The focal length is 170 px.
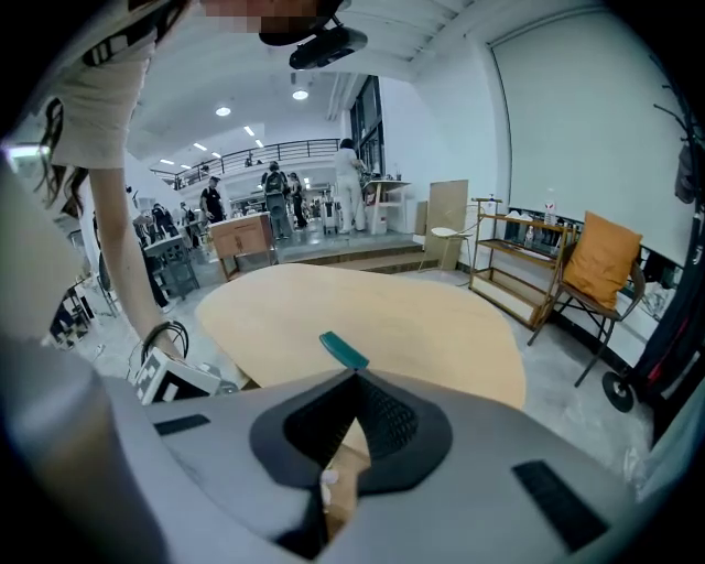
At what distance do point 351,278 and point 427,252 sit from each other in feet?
5.841

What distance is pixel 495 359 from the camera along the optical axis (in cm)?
23.5

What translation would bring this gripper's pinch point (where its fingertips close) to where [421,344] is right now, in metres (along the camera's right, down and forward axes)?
(0.133, 0.057, 0.189)

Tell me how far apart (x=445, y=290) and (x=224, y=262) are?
2.109 metres

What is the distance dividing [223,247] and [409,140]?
2.928m

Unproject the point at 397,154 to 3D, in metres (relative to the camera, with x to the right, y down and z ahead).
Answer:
(0.741, -2.301, 2.438)

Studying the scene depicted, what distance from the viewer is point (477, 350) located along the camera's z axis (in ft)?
0.859

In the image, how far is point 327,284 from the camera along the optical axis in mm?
560

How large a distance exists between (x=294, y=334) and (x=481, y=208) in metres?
1.545

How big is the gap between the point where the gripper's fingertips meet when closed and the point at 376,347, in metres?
0.208

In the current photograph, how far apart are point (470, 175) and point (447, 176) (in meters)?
0.343

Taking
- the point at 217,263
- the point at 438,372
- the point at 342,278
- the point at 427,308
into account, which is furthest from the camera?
the point at 217,263

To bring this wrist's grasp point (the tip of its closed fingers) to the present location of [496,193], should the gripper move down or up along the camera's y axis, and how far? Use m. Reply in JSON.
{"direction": "up", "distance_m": 0.874}

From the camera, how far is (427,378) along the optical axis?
23.0cm

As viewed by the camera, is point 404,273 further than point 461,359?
Yes

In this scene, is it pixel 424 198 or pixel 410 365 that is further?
pixel 424 198

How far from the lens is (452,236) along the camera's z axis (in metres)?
1.282

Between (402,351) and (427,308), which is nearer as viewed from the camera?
(402,351)

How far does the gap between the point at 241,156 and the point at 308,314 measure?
22.242 feet

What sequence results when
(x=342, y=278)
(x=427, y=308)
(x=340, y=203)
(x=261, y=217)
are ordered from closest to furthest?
(x=427, y=308), (x=342, y=278), (x=261, y=217), (x=340, y=203)

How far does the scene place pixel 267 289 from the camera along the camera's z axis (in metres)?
0.563

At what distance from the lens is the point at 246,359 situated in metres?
0.282

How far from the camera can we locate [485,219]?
1.279 meters

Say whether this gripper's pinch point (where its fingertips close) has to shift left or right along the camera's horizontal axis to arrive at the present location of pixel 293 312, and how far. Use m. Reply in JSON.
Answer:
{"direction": "left", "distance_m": 0.153}

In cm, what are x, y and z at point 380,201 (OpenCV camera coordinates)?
(40.0, -131.7, 240.1)

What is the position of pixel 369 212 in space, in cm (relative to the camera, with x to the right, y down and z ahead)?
(25.7, -128.0, 273.5)

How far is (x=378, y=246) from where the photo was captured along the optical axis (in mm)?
2121
